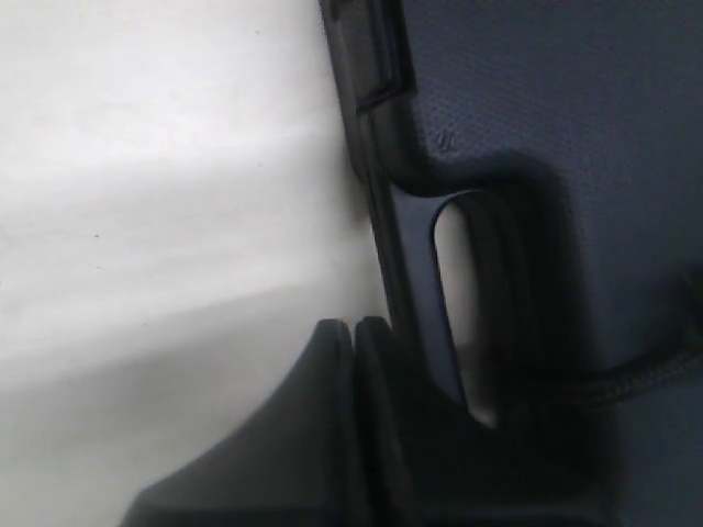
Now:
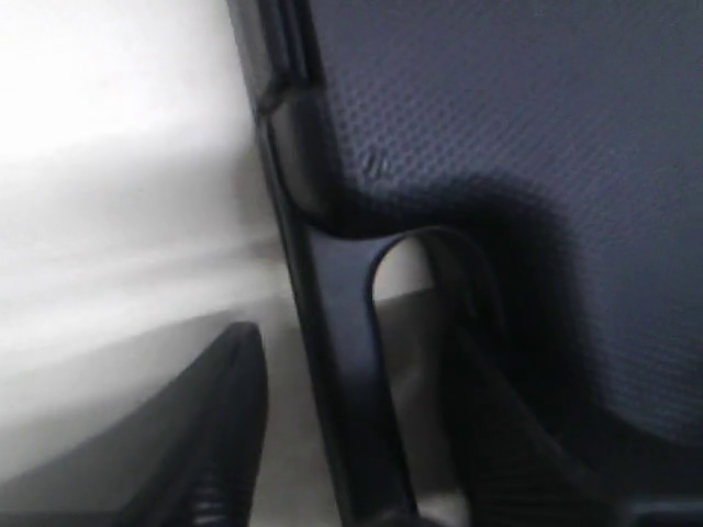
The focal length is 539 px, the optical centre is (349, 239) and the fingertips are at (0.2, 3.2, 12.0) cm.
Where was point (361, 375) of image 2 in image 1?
[428, 296]
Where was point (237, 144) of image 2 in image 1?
[332, 139]
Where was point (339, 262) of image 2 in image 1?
[414, 213]
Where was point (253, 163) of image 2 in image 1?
[343, 153]
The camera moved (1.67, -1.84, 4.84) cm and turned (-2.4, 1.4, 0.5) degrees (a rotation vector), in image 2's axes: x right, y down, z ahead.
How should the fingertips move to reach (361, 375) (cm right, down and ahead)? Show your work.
Same point in image 1: (428, 296)
Lens distortion: small
Without the rotation = (428, 296) rotated by (2.4, -1.4, -0.5) degrees = (415, 272)
Shift in y = 272 - 375 = -103 px
Pixels from centre = 272 - 239 = 33 px
Depth = (focal length × move down - pixels from centre × move ahead) / shift = (539 × (-1.84) - 33 × 4.84) / (-103) = (-991.76 - 159.72) / (-103) = -1151.48 / (-103) = 11.2 cm
Right of the camera = (x - centre x) × depth / focal length = (361 - 349) × 11.2 / 539 = 0.2 cm
Down from the camera = (y - centre y) × depth / focal length = (375 - 239) × 11.2 / 539 = 2.8 cm
From the fingertips = (right, down, depth) - fingertips = (0.2, 2.8, 11.2) - (0.2, 3.2, 12.0) = (0.0, -0.4, -0.8) cm
Would closing now pinch that exact spot? yes
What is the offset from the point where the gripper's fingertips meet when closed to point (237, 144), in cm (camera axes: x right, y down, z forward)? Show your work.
Same point in image 1: (332, 139)
Lens distortion: small
Without the rotation = (332, 139) rotated by (2.4, -1.4, -0.5) degrees = (318, 116)
Shift in x = 318 - 237 = 81 px
Pixels from centre = 318 - 349 = -31 px
Depth = (focal length × move right - pixels from centre × move ahead) / shift = (539 × 1.67 - (-31) × 4.84) / 81 = (900.13 - (-150.04)) / 81 = 1050.17 / 81 = 13.0 cm
Right of the camera = (x - centre x) × depth / focal length = (237 - 349) × 13.0 / 539 = -2.7 cm
Down from the camera = (y - centre y) × depth / focal length = (144 - 239) × 13.0 / 539 = -2.3 cm
From the fingertips = (right, down, depth) - fingertips = (-2.7, -2.3, 13.0) - (0.2, 3.2, 12.0) = (-2.9, -5.5, 1.0) cm
Would closing now pinch that exact spot? no
